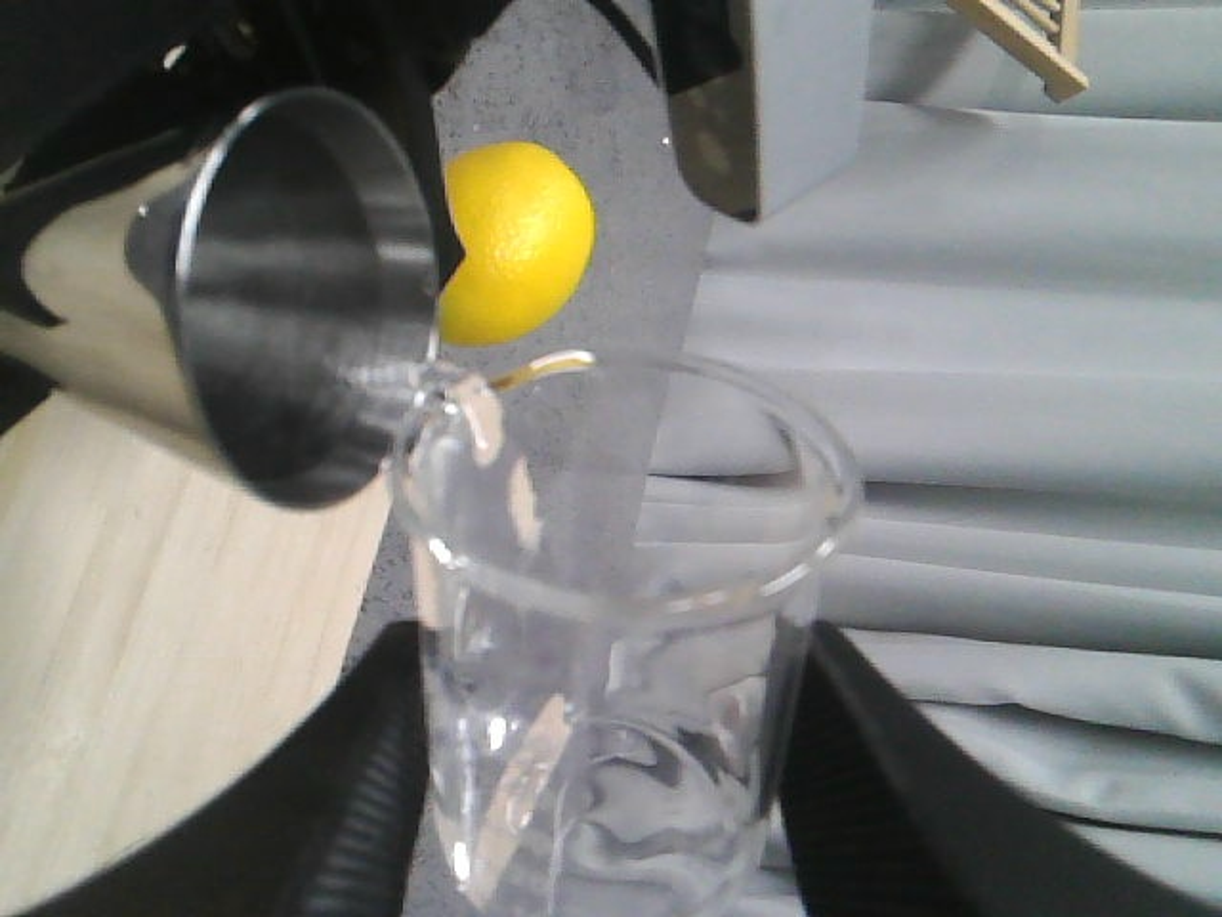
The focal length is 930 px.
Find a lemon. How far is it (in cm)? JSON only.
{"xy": [520, 205], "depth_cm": 31.8}
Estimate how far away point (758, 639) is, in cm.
10.5
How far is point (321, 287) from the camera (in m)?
0.12
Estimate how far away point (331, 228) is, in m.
0.12
